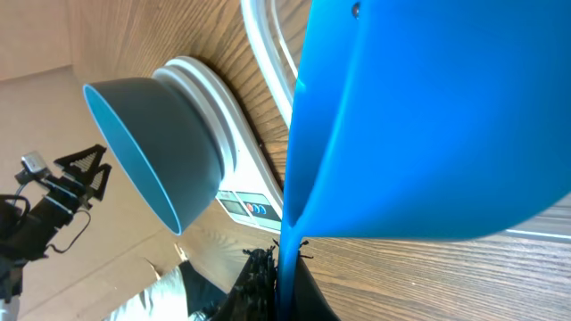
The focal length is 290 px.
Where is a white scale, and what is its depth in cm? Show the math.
Pixel: (251, 195)
Opposite edges: (178, 57), (269, 230)
Span in pixels = √((269 − 178)² + (230 − 57)²) = 195 px
Actual span ≈ 21.1 cm
Distance = focal length × actual span / span in pixels = 290 × 21.1 / 195 = 31.4 cm
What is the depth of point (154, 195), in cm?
34.5
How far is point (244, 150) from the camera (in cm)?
27.7
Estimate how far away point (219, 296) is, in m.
1.157
